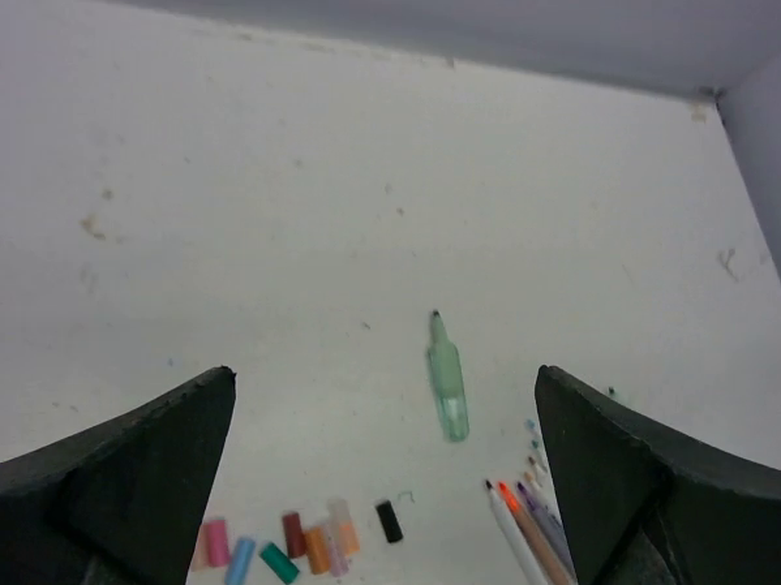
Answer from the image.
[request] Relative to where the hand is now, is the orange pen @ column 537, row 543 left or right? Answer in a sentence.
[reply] The lateral correction needed for the orange pen @ column 537, row 543 is to the right.
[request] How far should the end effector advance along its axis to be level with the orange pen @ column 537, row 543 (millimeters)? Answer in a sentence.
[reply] Depth-wise, along the approach, the orange pen @ column 537, row 543 lies in front of the fingers by 49 millimeters.
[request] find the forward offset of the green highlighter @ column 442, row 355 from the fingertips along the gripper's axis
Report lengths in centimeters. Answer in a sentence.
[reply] The along-axis distance from the fingertips to the green highlighter @ column 442, row 355 works out to 18.4 centimeters.
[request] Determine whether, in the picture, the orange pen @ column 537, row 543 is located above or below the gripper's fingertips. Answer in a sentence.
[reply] In the picture, the orange pen @ column 537, row 543 is below the gripper's fingertips.
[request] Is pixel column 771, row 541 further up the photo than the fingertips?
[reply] No.
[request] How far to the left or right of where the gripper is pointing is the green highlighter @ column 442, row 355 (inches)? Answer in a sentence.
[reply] Measured left/right from the fingertips, the green highlighter @ column 442, row 355 sits 1.2 inches right.
